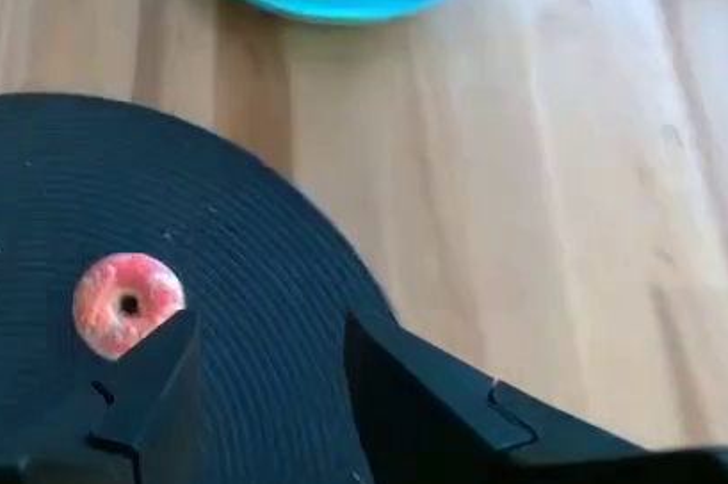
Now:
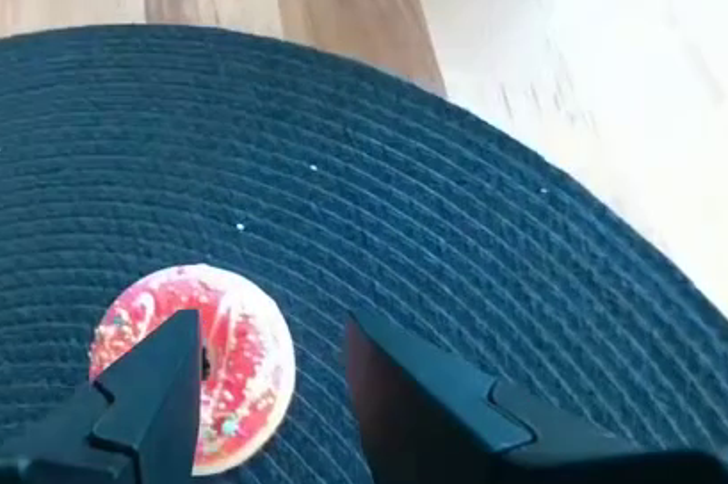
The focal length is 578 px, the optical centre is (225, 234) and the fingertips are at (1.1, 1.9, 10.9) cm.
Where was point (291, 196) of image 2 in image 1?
[196, 222]
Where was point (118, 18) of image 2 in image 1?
[112, 93]
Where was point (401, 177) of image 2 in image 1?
[258, 221]
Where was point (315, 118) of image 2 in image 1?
[218, 180]
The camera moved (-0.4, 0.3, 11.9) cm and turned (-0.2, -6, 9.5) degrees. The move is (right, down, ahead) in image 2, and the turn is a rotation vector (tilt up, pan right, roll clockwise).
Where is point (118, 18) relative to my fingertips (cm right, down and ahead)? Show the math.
Match in image 1: (112, 93)
Lens distortion: small
With the camera's turn undone = (112, 93) rotated by (0.2, 6, -9.5) degrees = (152, 109)
Shift in y = 109 - 18 = 91 px
Pixels from centre = 109 - 234 = -125 px
Depth = (focal length * move down - pixels from centre * move ahead) / shift = (578 * 0.3 - (-125) * 11.9) / 91 = (173.4 - (-1487.5)) / 91 = 1660.9 / 91 = 18.3 cm
Right of the camera = (x - centre x) * depth / focal length = (118 - 225) * 18.3 / 578 = -3.4 cm
Down from the camera = (y - centre y) * depth / focal length = (18 - 234) * 18.3 / 578 = -6.8 cm
From the fingertips = (right, down, depth) - fingertips = (-3.4, -6.8, 18.3) - (1.1, 1.9, 10.9) = (-4.5, -8.7, 7.4) cm
Would the fingertips close on that exact spot? no
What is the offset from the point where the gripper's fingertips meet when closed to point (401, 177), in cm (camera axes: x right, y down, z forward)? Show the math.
Match in image 1: (258, 221)
Lens distortion: small
With the camera's turn undone = (258, 221) rotated by (0.2, 6, -9.5) degrees = (316, 208)
Shift in x = 316 - 401 = -85 px
Pixels from centre = 316 - 225 = 91 px
Depth = (focal length * move right - pixels from centre * move ahead) / shift = (578 * (-0.4) - 91 * 11.9) / (-85) = (-231.2 - 1082.9) / (-85) = -1314.1 / (-85) = 15.5 cm
Right of the camera = (x - centre x) * depth / focal length = (401 - 225) * 15.5 / 578 = 4.7 cm
Down from the camera = (y - centre y) * depth / focal length = (177 - 234) * 15.5 / 578 = -1.5 cm
From the fingertips = (right, down, depth) - fingertips = (4.7, -1.5, 15.5) - (1.1, 1.9, 10.9) = (3.6, -3.4, 4.6) cm
Would the fingertips close on that exact spot? no
